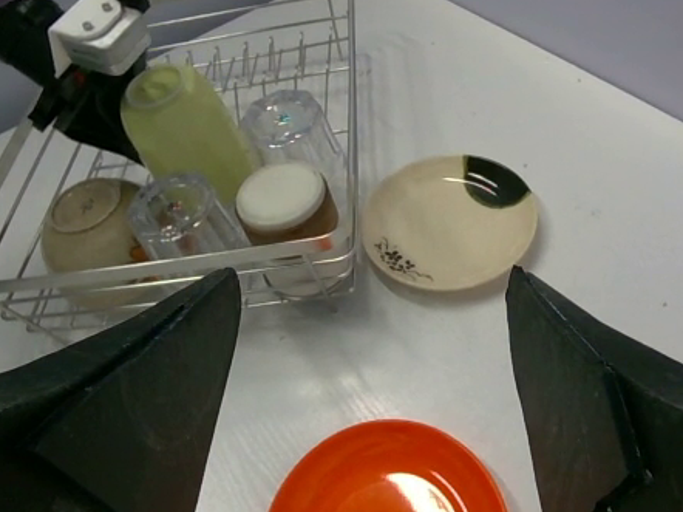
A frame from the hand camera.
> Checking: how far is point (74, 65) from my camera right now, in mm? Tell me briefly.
The z-distance from the camera to point (74, 65) is 426 millimeters.
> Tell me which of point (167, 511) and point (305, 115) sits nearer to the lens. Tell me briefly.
Of point (167, 511) and point (305, 115), nearest the camera position is point (167, 511).
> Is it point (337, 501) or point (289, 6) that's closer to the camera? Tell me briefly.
Of the two, point (337, 501) and point (289, 6), the one nearest the camera is point (337, 501).
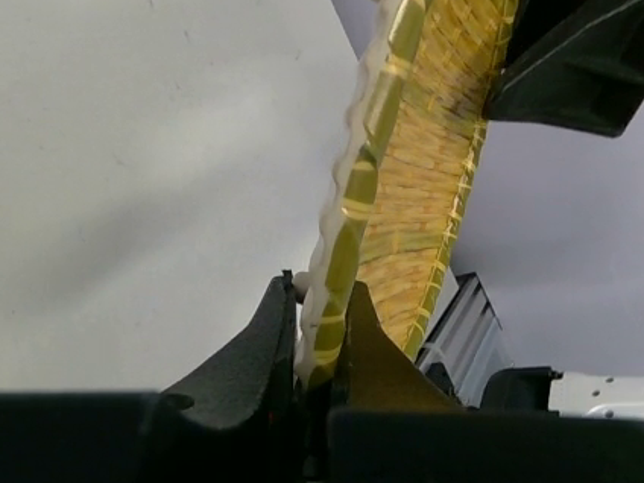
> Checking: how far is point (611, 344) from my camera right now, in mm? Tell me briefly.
The z-distance from the camera to point (611, 344) is 751 millimeters.
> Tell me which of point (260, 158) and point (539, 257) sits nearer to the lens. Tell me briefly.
Of point (260, 158) and point (539, 257), nearest the camera position is point (260, 158).
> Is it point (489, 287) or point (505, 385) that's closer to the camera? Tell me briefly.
Of the two, point (489, 287) and point (505, 385), the one nearest the camera is point (505, 385).
